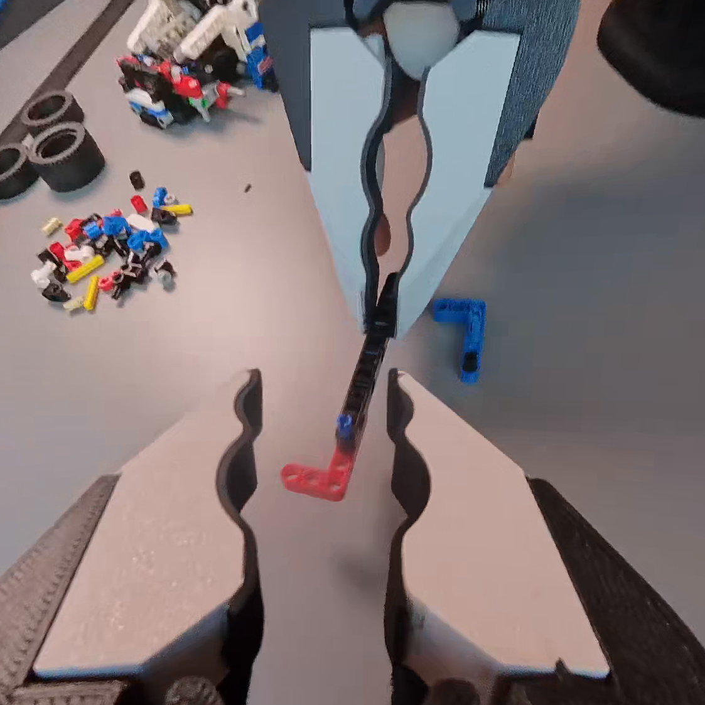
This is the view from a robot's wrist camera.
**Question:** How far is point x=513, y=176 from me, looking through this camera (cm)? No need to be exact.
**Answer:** ~29 cm.

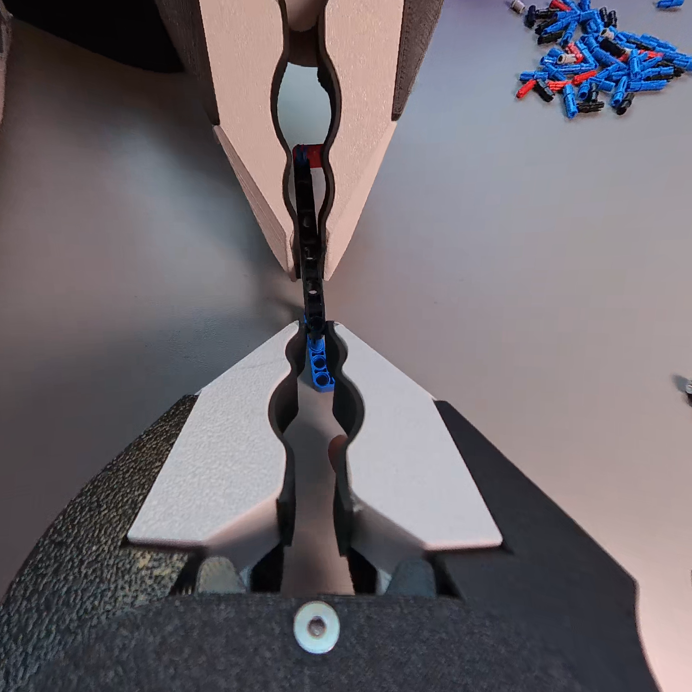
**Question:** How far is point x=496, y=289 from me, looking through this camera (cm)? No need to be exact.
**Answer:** ~20 cm.

